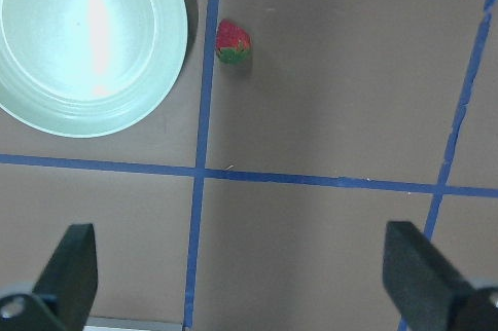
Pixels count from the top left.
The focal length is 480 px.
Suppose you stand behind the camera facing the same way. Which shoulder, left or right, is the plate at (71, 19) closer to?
left
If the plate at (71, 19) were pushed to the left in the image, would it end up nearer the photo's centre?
no
